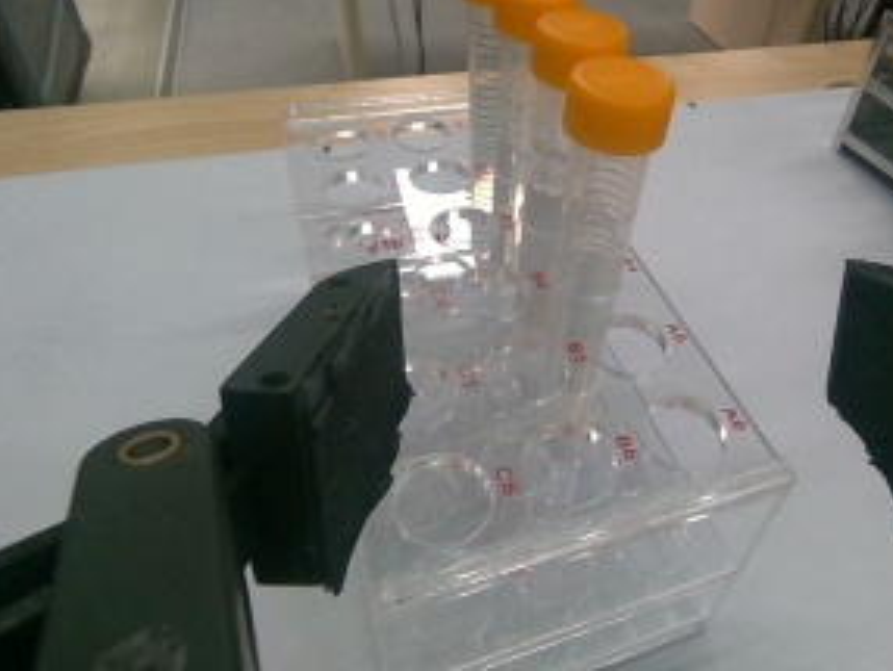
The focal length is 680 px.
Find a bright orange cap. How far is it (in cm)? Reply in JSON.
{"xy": [619, 88], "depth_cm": 12.6}
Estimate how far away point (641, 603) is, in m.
0.146
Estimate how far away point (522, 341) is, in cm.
14.8
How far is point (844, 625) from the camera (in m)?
0.178
